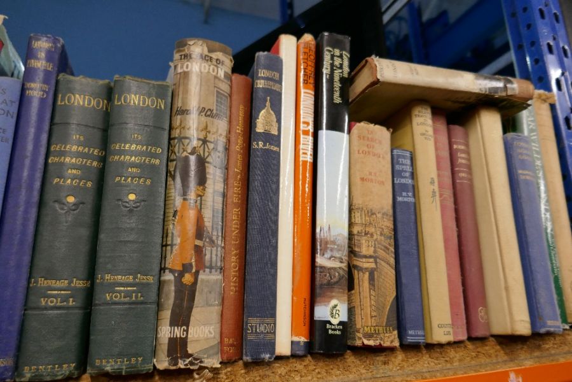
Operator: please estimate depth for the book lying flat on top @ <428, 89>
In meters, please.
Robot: From the viewpoint of this photo, the book lying flat on top @ <428, 89> is 0.494 m away.
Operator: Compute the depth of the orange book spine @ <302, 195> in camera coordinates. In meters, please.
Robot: The camera sees the orange book spine @ <302, 195> at a depth of 0.445 m.
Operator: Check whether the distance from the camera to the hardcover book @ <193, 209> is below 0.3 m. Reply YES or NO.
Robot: NO.
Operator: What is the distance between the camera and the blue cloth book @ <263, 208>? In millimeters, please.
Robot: Seen from the camera, the blue cloth book @ <263, 208> lies at a depth of 427 mm.
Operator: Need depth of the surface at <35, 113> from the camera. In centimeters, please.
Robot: The surface at <35, 113> sits 40.5 cm from the camera.
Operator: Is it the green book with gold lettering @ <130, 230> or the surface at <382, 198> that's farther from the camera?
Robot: In this photo, of the green book with gold lettering @ <130, 230> and the surface at <382, 198>, the more distant one is the surface at <382, 198>.
